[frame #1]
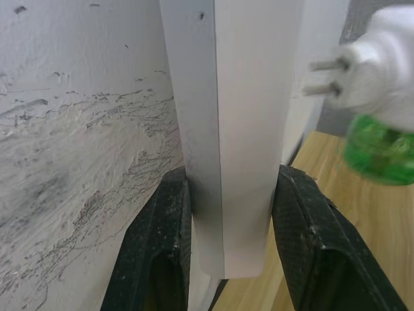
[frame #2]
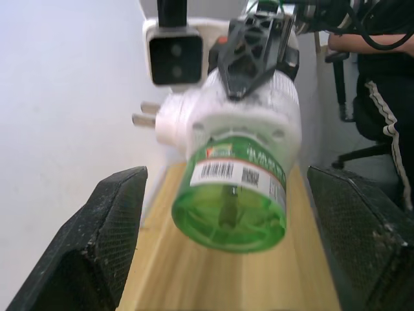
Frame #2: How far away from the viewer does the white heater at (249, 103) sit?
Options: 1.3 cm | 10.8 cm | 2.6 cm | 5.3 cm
10.8 cm
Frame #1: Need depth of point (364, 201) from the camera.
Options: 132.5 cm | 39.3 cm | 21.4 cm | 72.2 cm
39.3 cm
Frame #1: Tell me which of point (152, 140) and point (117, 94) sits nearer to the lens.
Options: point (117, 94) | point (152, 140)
point (117, 94)
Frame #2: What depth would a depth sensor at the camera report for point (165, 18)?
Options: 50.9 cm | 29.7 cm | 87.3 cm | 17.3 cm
17.3 cm
